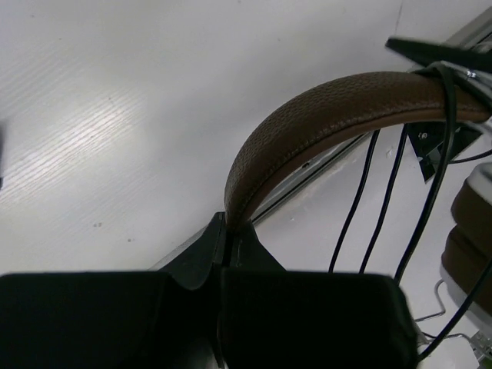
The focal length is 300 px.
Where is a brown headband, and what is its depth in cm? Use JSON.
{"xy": [346, 108], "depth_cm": 9.4}
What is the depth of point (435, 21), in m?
0.432
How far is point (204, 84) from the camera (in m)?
0.352
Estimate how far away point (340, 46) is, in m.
0.395
